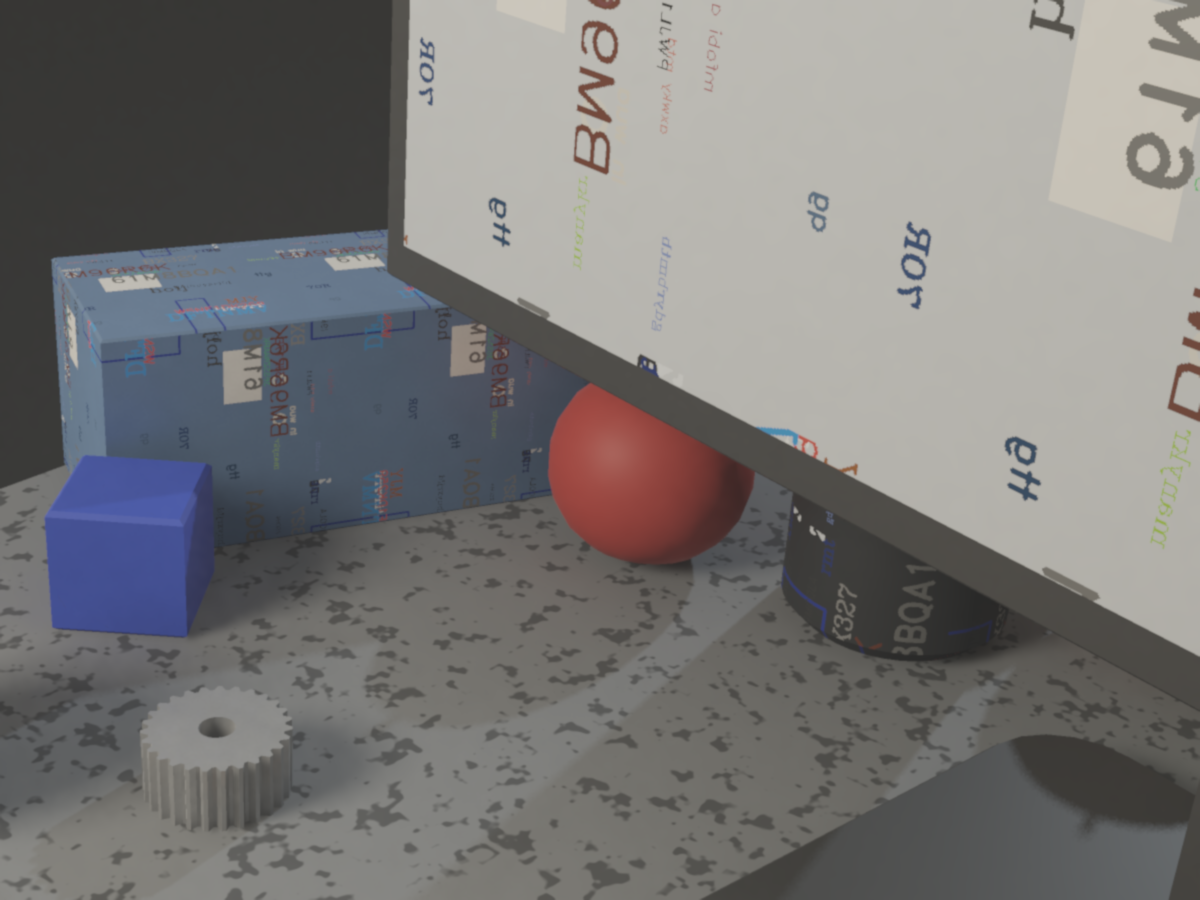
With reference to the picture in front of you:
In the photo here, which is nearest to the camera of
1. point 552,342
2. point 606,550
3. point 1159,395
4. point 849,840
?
point 1159,395

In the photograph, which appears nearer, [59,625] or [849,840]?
[849,840]

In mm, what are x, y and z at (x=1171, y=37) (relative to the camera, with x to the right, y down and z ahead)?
(100, -72, 317)

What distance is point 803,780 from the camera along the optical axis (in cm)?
46.9

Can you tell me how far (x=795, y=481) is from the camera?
417mm

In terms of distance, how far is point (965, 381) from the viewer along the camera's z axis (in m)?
0.371

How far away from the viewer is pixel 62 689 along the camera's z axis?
483mm

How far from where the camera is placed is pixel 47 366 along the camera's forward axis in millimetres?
2595

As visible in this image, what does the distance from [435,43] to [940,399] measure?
0.185 meters

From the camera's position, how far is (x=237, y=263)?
57.5cm

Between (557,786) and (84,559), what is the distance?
0.482 feet

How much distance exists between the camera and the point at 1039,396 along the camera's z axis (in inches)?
14.06

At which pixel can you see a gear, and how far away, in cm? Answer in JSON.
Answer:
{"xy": [217, 758], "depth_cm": 43.1}

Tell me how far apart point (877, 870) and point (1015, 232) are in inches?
6.20

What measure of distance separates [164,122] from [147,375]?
11.044ft

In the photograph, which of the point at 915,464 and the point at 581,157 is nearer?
the point at 915,464

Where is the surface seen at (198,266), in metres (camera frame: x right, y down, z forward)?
(-0.126, -0.058, 0.570)

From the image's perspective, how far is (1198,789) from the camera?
1.188 ft
